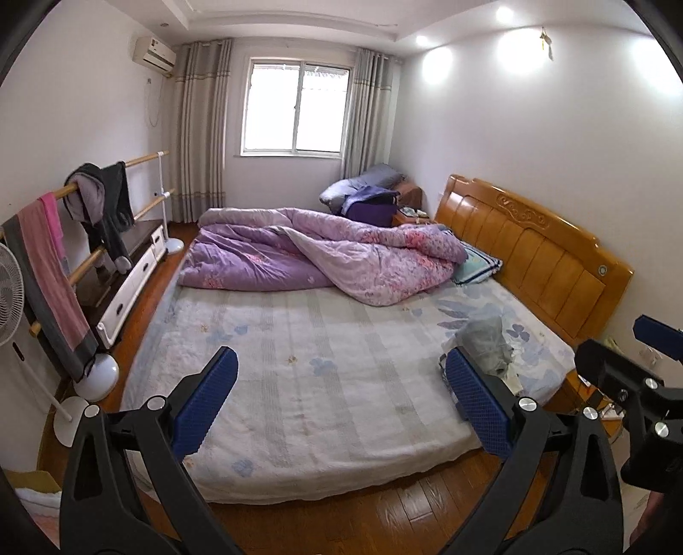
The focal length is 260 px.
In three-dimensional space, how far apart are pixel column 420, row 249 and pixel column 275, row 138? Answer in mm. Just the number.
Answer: 2827
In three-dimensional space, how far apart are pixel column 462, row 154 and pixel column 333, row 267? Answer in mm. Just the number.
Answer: 1777
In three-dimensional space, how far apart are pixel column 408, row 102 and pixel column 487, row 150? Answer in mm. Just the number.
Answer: 1669
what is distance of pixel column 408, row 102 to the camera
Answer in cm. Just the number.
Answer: 284.1
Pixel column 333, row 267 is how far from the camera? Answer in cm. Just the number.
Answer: 136.1
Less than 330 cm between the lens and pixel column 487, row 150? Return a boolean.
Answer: True
